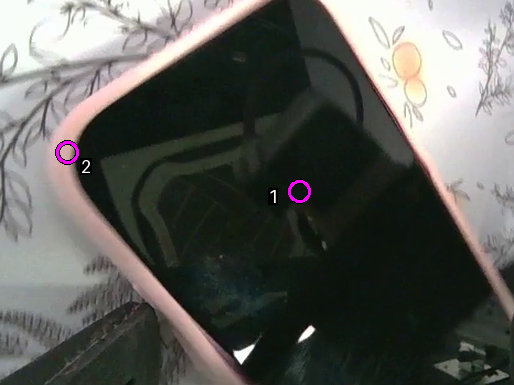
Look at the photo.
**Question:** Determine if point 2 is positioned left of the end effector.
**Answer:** yes

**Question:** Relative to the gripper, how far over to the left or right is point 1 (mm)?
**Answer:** That's 9 mm to the left.

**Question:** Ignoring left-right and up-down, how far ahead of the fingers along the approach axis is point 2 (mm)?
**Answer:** Looks like 8 mm.

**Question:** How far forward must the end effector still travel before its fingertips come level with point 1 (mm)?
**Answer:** I'd say 27 mm.

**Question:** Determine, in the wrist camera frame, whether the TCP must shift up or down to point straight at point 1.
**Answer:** Up, toward point 1.

